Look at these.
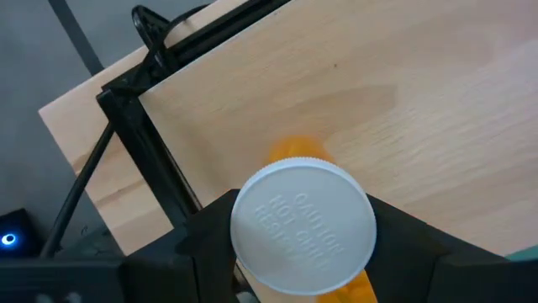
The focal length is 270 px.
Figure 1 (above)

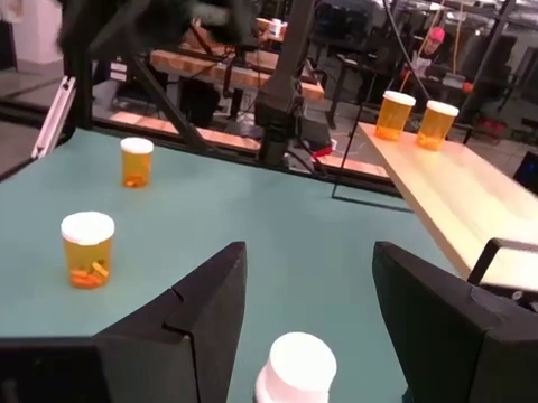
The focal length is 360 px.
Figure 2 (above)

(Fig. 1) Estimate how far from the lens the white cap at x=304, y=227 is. Roughly 8.2 cm from the viewpoint.
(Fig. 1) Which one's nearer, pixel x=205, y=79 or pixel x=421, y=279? Pixel x=421, y=279 is closest.
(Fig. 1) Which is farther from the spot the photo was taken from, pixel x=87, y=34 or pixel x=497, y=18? pixel x=87, y=34
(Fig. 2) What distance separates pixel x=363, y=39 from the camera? Approximately 338.3 cm.
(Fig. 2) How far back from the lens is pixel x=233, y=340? Roughly 8.8 cm.
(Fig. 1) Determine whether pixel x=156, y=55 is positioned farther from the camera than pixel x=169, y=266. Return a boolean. true
